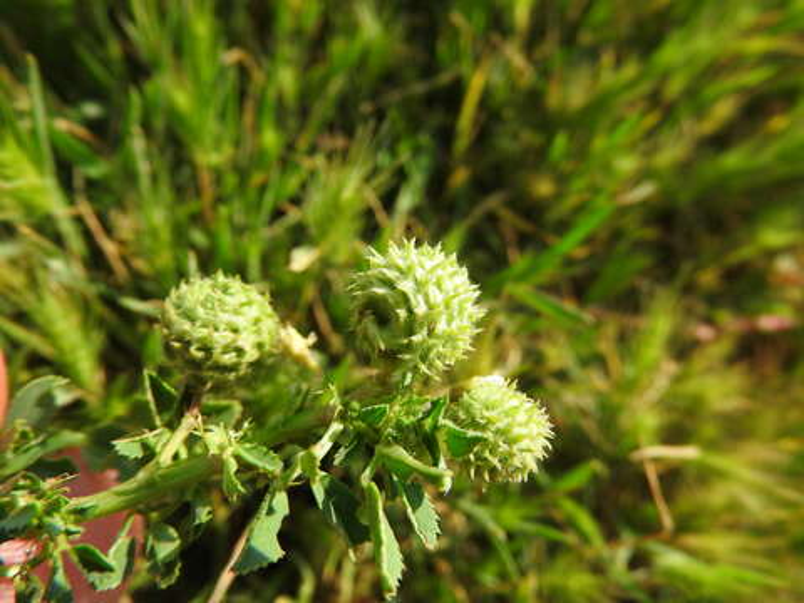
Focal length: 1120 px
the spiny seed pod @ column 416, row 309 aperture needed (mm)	12
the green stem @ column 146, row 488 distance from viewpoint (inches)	4
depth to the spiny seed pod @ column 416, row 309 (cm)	11
